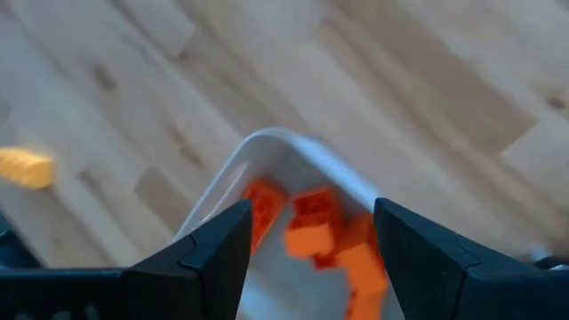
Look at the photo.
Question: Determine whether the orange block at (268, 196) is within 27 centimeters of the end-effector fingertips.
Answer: Yes

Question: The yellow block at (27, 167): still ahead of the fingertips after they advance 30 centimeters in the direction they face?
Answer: No

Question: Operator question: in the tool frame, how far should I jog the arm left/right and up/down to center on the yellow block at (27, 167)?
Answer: 30.9 centimeters to the left, 6.5 centimeters down

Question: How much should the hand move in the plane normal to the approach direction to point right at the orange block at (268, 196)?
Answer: 2.9 centimeters to the left, 5.6 centimeters down

